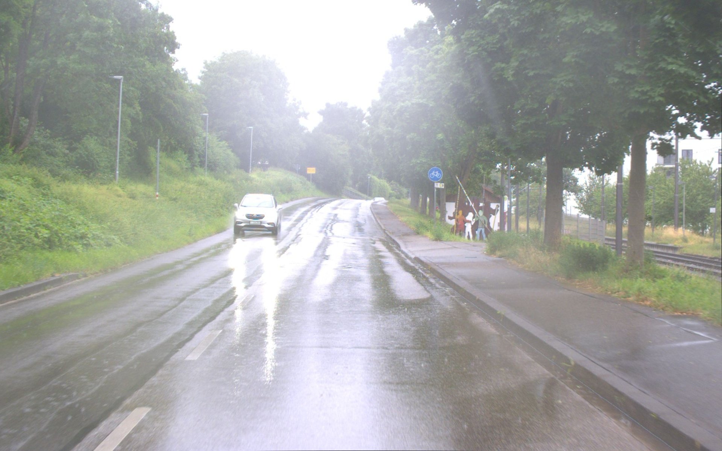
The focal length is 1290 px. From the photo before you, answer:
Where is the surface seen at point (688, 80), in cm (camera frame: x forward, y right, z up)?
(2005, 514, 217)

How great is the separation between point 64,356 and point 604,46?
11032mm

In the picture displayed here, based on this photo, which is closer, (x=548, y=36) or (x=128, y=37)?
(x=548, y=36)

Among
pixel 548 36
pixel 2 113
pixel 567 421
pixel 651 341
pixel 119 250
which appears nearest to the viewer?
pixel 567 421

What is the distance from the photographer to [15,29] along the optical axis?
3748cm

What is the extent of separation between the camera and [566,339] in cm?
1360

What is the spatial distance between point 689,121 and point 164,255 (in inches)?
636

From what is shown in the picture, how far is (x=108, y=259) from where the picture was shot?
2745 centimetres

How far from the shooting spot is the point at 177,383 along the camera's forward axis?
35.4 ft

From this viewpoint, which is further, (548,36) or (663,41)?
(548,36)

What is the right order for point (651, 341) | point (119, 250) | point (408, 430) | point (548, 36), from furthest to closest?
1. point (119, 250)
2. point (548, 36)
3. point (651, 341)
4. point (408, 430)

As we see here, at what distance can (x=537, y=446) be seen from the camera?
842 centimetres

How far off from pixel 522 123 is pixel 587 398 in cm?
2326

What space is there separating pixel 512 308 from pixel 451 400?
301 inches

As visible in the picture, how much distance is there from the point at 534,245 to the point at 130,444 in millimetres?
21341

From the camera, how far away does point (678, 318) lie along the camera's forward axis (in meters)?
15.5

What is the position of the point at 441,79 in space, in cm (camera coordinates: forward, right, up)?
(5669, 363, 617)

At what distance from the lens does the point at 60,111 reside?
6950cm

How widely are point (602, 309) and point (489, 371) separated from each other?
5.67 metres

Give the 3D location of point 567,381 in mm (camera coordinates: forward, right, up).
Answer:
(11267, 1824, -1393)

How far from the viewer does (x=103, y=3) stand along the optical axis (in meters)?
54.8

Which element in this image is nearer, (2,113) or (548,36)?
(548,36)

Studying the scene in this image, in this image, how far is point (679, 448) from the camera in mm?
8116
